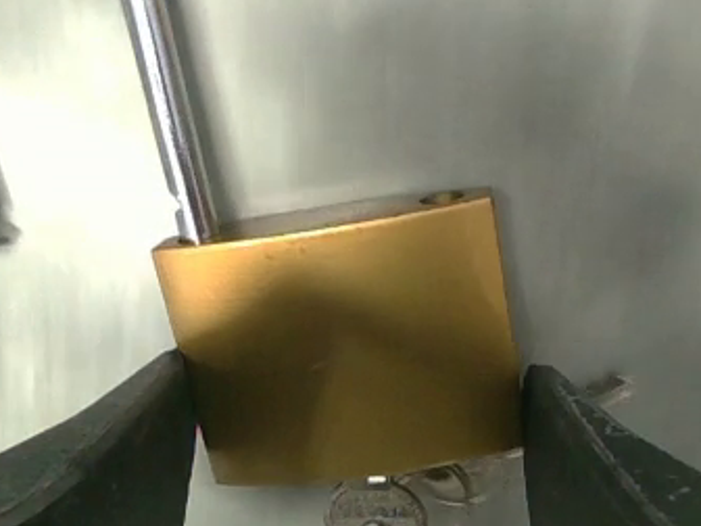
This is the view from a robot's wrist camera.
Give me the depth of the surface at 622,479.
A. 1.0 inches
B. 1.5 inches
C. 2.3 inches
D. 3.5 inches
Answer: D
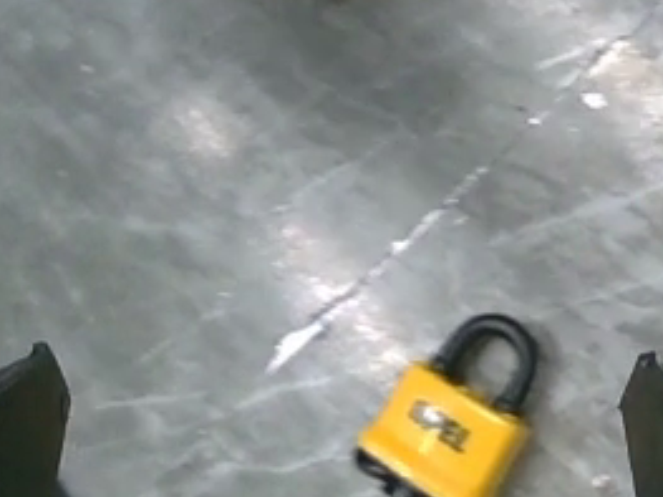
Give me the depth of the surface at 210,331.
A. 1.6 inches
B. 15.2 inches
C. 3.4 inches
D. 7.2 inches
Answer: B
